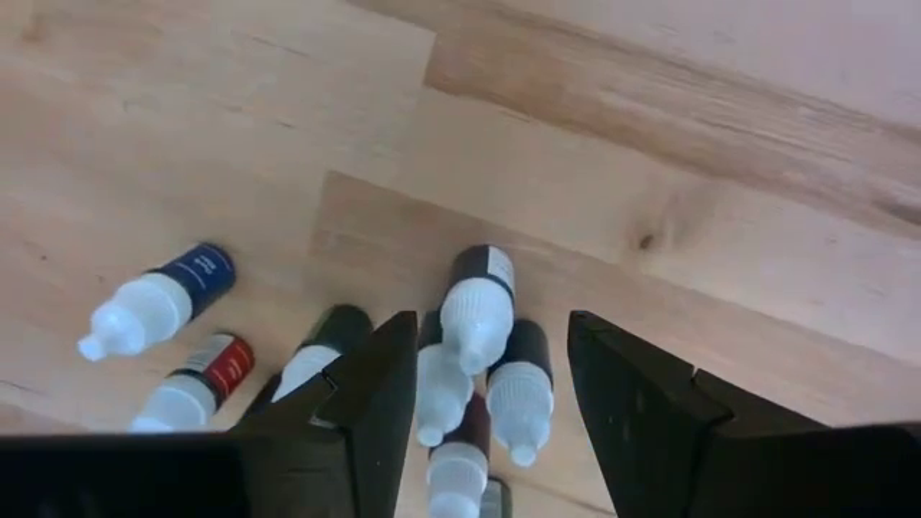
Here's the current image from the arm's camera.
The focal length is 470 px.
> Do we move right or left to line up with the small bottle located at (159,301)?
left
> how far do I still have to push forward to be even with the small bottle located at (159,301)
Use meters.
around 0.012 meters
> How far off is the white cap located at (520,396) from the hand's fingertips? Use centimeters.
around 1.8 centimeters
